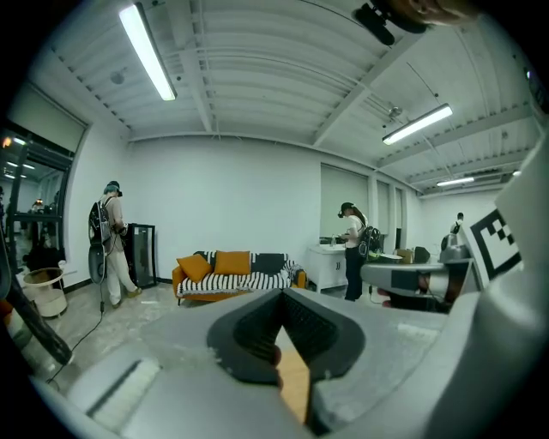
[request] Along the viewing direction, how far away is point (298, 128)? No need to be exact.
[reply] 6 feet
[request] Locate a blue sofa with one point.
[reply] I can't spot any blue sofa.
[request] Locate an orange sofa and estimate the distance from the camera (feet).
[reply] (233, 273), 6 feet
